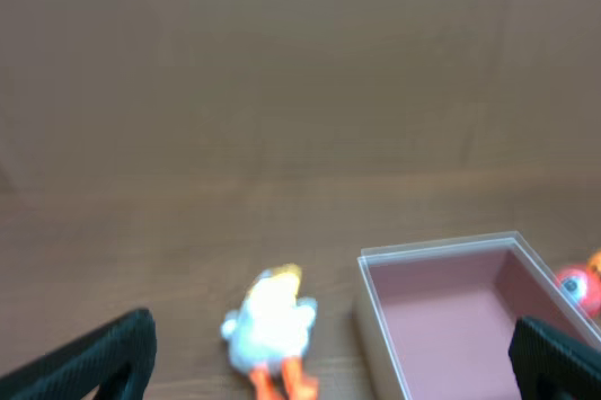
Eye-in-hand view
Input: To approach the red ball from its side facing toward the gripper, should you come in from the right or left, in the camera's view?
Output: Left.
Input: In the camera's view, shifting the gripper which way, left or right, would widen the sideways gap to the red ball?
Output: Left.
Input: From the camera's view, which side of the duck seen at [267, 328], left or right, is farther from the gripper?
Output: Left.
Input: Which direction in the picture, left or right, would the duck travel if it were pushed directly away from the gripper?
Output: Left.
